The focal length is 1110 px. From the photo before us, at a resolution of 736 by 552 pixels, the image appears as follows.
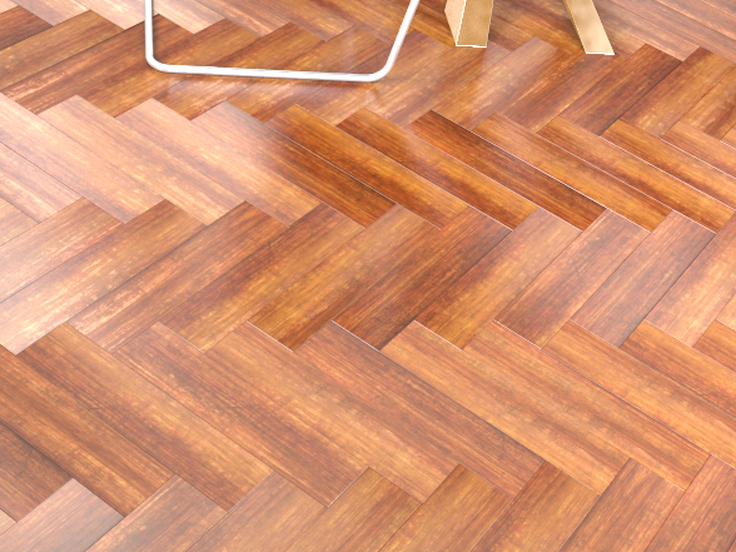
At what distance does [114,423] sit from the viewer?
221 cm

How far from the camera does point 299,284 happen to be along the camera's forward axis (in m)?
2.56

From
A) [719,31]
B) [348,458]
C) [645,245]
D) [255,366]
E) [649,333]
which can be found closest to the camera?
[348,458]

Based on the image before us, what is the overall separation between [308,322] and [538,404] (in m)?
0.54

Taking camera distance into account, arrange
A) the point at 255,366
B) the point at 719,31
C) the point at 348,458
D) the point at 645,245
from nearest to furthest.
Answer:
1. the point at 348,458
2. the point at 255,366
3. the point at 645,245
4. the point at 719,31

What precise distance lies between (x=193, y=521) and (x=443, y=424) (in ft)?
1.86

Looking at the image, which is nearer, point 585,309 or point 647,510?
point 647,510

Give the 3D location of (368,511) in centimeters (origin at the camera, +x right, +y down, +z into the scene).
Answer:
(0, 46, 214)

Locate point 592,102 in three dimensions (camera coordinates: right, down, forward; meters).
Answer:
(0.66, -0.51, 3.29)

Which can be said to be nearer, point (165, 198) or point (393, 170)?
point (165, 198)

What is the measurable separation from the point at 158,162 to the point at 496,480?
119 centimetres

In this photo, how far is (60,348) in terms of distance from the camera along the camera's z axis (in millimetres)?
2328

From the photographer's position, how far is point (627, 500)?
7.35 ft

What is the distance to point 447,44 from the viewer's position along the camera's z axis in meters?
3.40

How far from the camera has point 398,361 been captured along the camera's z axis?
2.43m

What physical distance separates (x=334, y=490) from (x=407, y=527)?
16cm

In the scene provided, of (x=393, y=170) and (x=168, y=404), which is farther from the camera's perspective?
(x=393, y=170)

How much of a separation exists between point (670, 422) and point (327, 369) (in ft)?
2.51

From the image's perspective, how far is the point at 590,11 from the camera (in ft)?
11.6

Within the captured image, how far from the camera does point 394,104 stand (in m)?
3.14

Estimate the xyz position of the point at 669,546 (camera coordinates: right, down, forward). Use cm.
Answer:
(60, 54, 217)

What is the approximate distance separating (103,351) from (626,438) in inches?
44.4

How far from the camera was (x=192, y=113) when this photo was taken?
297 cm
